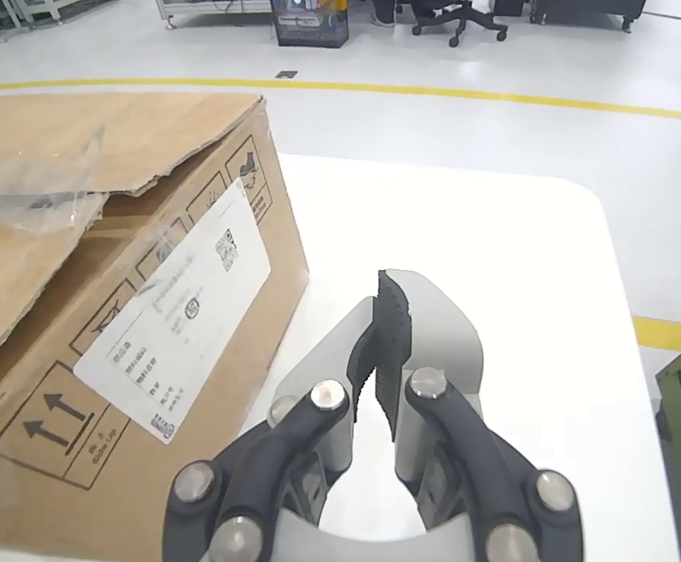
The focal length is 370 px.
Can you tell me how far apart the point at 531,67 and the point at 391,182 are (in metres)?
2.324

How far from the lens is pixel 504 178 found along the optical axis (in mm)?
418

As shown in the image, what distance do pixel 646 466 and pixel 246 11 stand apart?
3562 millimetres

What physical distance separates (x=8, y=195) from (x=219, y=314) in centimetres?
10.7

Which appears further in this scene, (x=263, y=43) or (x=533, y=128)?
(x=263, y=43)

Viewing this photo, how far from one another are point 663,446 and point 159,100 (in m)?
1.087

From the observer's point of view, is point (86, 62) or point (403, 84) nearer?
point (403, 84)

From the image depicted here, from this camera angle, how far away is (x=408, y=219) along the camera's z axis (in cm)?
38.7

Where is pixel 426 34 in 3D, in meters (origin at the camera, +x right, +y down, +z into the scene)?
(0.583, -1.742, 2.556)

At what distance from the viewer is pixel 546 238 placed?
1.140ft

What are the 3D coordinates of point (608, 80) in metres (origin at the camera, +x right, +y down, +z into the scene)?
(1.547, -1.185, 1.952)

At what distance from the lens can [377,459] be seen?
233 mm

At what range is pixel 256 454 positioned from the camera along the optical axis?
0.072 meters

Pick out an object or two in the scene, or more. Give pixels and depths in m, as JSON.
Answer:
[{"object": "tape", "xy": [1, 206], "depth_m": 0.171}]

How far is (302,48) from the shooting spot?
8.347ft

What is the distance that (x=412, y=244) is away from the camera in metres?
0.362

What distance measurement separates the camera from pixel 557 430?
22.8 cm

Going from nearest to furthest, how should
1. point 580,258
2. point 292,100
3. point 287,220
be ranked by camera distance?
point 287,220
point 580,258
point 292,100
